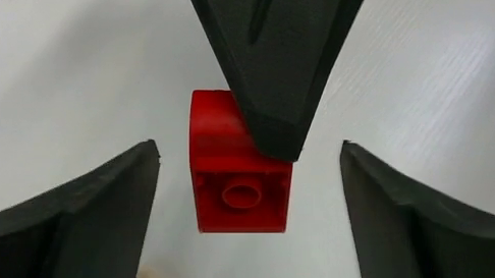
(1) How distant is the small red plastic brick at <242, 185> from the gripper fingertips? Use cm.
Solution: 2.3 cm
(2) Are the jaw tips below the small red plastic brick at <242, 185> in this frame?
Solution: no
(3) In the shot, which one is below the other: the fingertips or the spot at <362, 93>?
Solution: the fingertips
